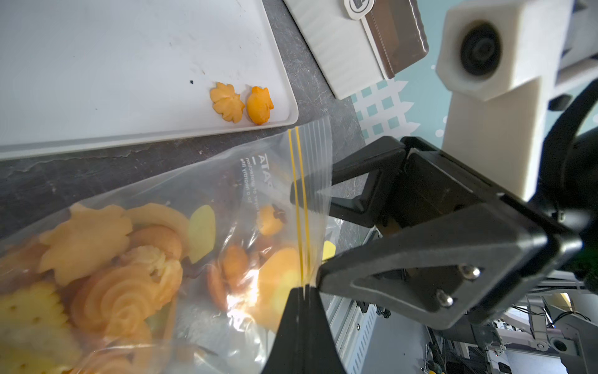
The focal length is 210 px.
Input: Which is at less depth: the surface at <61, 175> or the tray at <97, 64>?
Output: the surface at <61, 175>
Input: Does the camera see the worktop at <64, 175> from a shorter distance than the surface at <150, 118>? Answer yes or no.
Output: yes
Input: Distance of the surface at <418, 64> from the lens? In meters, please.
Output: 0.579 m
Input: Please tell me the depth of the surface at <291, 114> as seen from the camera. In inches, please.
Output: 13.7 in
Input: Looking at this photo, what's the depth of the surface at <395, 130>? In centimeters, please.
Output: 64.9 cm
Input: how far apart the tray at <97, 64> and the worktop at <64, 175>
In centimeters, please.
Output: 8.1 cm
